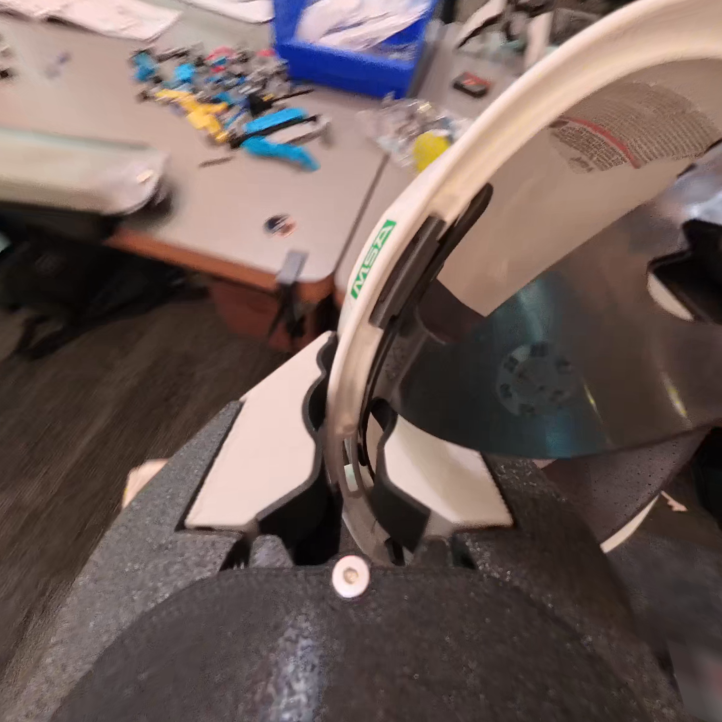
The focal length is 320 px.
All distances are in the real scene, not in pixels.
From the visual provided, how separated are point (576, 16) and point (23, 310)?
332.4 centimetres

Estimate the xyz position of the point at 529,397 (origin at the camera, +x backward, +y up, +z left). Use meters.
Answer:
(-0.062, -0.007, -0.032)

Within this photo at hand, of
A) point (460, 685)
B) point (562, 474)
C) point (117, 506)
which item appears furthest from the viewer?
point (117, 506)

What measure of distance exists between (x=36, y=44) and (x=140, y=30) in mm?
151

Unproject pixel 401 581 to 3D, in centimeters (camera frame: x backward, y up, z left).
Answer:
(-5.1, -3.5, -0.6)

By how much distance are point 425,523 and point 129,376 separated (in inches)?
45.11

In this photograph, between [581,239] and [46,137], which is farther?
[46,137]

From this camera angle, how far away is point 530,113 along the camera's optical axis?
3.09 inches

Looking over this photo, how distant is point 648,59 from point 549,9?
725 mm

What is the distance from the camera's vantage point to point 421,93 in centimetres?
53.1

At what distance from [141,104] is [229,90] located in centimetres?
12.1

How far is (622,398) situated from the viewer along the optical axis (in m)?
0.055

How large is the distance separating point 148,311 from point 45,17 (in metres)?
0.704

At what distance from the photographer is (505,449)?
65mm

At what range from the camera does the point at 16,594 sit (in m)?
0.704

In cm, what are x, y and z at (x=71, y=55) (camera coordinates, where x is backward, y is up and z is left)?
(-48.7, 45.7, 43.3)

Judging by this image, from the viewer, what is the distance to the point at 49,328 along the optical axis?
1.013 metres

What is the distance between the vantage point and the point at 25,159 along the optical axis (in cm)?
32.5

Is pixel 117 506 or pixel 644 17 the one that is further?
pixel 117 506

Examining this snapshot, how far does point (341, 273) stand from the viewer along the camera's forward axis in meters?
0.335

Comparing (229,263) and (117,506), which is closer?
(229,263)

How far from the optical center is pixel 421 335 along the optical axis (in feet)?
0.273

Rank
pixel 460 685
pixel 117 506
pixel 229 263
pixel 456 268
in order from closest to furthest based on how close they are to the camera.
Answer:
pixel 460 685 → pixel 456 268 → pixel 229 263 → pixel 117 506
